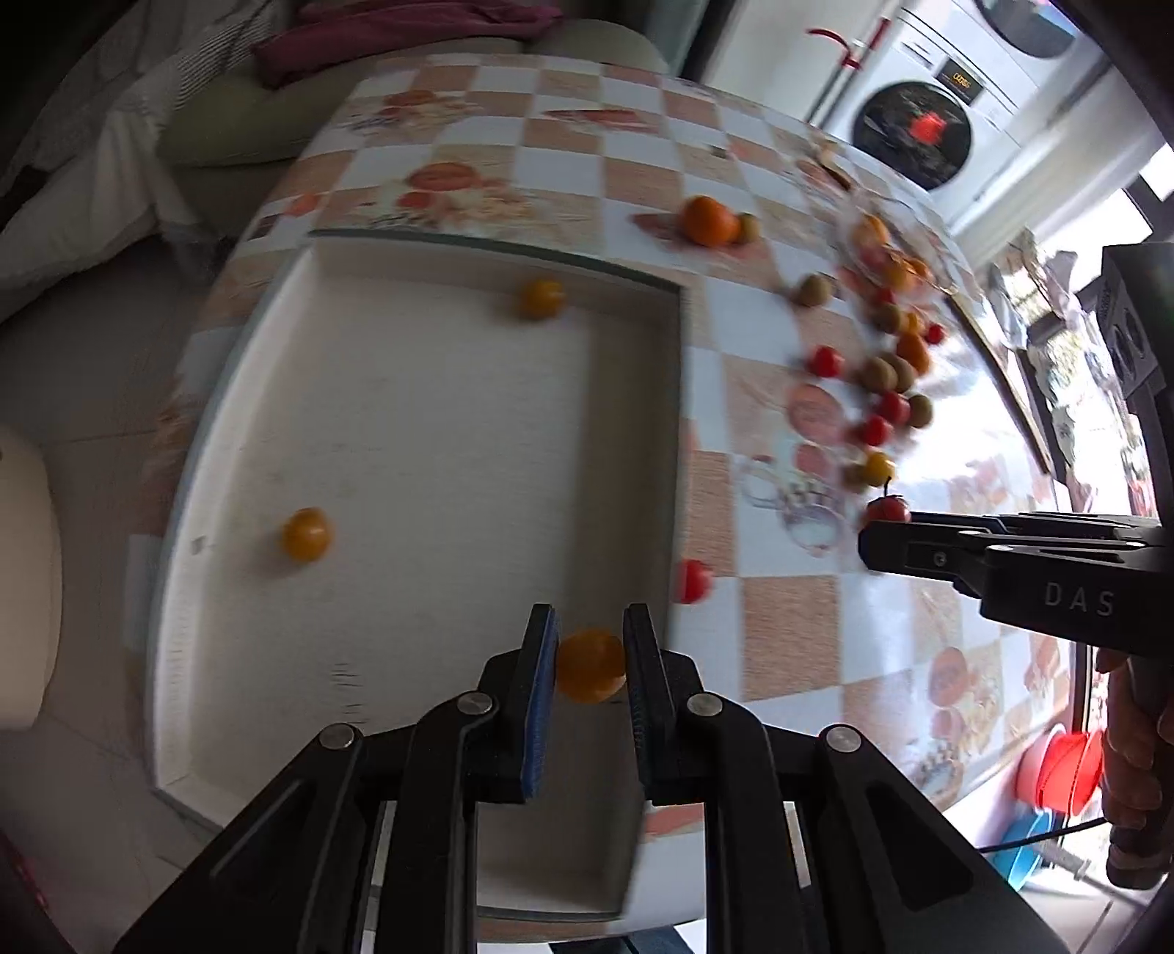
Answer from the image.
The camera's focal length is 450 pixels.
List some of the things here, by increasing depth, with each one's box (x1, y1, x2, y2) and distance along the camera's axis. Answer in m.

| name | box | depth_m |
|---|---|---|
| white rectangular tray | [147, 232, 682, 920] | 0.189 |
| brown round fruit | [908, 394, 933, 429] | 0.250 |
| brown round fruit | [858, 357, 897, 394] | 0.250 |
| brown round fruit | [880, 353, 917, 393] | 0.252 |
| brown round fruit | [793, 274, 835, 307] | 0.257 |
| brown round fruit | [871, 302, 905, 335] | 0.276 |

